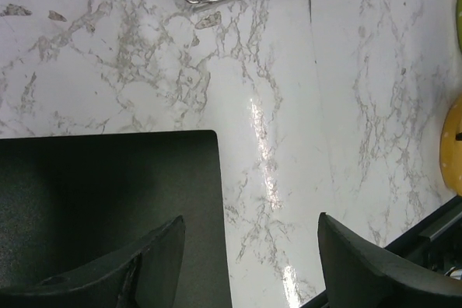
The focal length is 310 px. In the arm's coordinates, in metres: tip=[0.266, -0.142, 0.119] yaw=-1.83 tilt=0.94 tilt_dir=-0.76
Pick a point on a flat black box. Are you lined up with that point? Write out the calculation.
Flat black box: at (109, 200)
Going straight down, the gripper lands at: (175, 198)
Offset right in the image ≈ -0.048 m
Offset up in the image ≈ 0.003 m
Image right, in the arm's axes = (cos(yaw), sin(yaw)) = (cos(-1.83), sin(-1.83)) = (-0.256, -0.967)
Image up, in the arm's axes = (-sin(yaw), cos(yaw)) = (0.967, -0.256)
Move = offset right · image right + offset up · image up = -0.048 · (-0.256, -0.967) + 0.003 · (0.967, -0.256) = (0.015, 0.046) m
Goal = tip + move = (0.266, -0.142) + (0.015, 0.046) = (0.281, -0.096) m
Length of the move = √(0.015² + 0.046²) = 0.048 m
Lined up (within 0.02 m)? 0.048 ≥ 0.02, so no
